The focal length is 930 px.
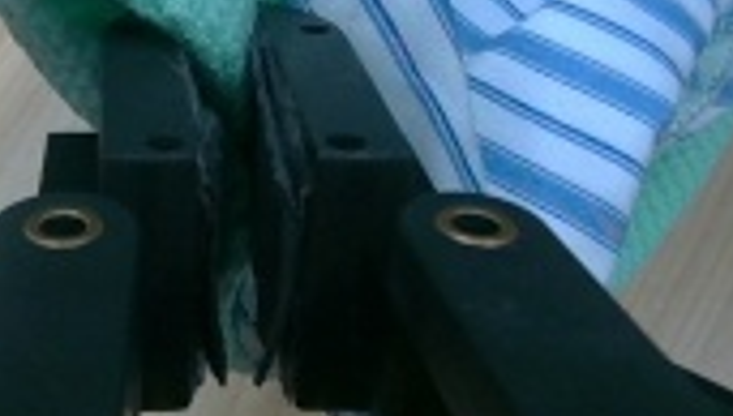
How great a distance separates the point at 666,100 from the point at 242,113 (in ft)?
0.17

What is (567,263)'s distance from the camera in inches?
2.97

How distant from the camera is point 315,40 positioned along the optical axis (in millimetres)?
102

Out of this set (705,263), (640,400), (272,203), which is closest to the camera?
(640,400)

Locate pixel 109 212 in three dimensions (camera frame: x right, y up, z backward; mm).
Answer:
(-21, -1, -74)

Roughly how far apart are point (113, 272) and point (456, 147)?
56 mm

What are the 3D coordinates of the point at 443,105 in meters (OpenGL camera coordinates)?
(0.009, 0.012, -0.116)

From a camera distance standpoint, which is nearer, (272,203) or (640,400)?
(640,400)

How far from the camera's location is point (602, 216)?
4.61 inches

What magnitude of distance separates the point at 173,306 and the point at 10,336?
25 mm

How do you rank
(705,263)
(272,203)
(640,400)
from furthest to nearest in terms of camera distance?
1. (705,263)
2. (272,203)
3. (640,400)

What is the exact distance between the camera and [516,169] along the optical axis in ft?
0.39

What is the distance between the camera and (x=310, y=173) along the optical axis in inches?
3.20

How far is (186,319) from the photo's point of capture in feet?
0.28

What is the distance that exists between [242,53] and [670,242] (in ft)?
0.57

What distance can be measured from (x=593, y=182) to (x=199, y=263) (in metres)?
0.05

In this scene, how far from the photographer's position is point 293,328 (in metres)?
0.09

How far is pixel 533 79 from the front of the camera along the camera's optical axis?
0.12 m

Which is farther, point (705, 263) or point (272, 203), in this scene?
point (705, 263)

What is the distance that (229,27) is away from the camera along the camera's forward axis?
10.2 cm

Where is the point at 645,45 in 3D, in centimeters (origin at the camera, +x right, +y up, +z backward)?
(3.3, 2.1, -12.4)

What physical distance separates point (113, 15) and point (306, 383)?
0.05m
